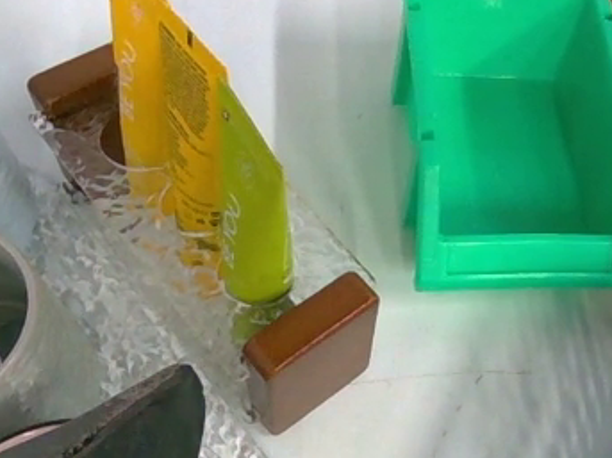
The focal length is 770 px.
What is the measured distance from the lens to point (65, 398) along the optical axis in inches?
13.28

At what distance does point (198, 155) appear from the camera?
1.035 feet

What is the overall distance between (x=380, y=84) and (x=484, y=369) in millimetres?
202

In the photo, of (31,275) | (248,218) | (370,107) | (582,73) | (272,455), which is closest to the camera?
(248,218)

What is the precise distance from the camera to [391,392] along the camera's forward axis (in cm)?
38.1

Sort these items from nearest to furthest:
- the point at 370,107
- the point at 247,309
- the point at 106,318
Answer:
the point at 247,309 < the point at 106,318 < the point at 370,107

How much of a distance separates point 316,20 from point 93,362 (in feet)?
0.90

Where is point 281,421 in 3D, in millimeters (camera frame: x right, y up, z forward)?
(-11, -89, 355)

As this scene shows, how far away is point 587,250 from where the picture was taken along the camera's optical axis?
379 millimetres

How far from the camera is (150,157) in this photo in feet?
1.22

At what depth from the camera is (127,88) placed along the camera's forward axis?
349 millimetres

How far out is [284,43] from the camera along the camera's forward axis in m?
0.51

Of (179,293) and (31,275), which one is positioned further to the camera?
(179,293)

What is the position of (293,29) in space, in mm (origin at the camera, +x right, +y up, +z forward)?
(-5, 130, 521)

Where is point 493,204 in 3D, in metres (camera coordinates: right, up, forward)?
(0.111, 0.015, 0.443)

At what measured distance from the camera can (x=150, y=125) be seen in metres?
0.36

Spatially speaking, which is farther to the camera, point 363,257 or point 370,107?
point 370,107

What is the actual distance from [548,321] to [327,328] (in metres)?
0.15

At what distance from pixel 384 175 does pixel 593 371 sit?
165 millimetres

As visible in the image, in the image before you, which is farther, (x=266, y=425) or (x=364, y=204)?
(x=364, y=204)

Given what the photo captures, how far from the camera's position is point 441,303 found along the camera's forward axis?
40.9 centimetres

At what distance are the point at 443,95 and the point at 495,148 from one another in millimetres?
50

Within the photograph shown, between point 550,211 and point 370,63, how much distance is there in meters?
0.15
